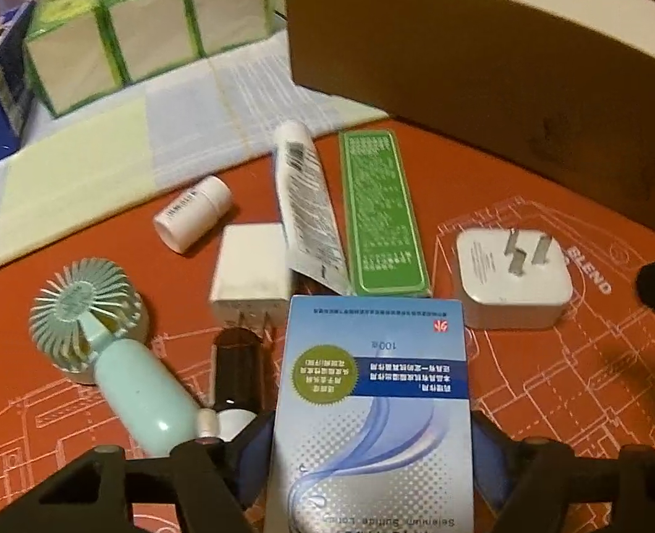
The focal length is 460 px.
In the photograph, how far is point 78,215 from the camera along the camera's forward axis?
300 millimetres

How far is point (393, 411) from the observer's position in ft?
0.44

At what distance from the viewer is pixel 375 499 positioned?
118mm

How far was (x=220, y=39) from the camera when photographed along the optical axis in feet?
1.42

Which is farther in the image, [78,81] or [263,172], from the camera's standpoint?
[78,81]

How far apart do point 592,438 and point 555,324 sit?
2.60 inches

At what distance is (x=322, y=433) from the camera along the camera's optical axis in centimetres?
13.3

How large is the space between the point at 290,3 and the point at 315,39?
0.04 meters

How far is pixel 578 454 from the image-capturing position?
0.589 feet

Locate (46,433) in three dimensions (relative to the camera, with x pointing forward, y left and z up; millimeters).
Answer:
(201, 152, -83)

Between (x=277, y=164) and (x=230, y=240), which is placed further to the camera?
(x=277, y=164)

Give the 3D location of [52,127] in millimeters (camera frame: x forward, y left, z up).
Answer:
(384, 275, 143)

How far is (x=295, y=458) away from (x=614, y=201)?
0.893ft

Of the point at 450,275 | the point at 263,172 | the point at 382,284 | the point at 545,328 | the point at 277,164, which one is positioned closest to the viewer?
the point at 382,284

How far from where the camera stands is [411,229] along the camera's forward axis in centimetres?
19.9

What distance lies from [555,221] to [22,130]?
19.31 inches

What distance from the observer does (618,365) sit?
0.675ft

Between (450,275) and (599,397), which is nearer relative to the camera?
(599,397)

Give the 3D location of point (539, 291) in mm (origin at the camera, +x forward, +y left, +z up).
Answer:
(208, -103, -11)

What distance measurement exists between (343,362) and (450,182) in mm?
193

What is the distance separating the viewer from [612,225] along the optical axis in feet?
0.88

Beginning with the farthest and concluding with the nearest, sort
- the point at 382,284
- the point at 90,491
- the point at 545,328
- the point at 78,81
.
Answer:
the point at 78,81, the point at 545,328, the point at 382,284, the point at 90,491

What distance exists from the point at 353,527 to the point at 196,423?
0.287 ft
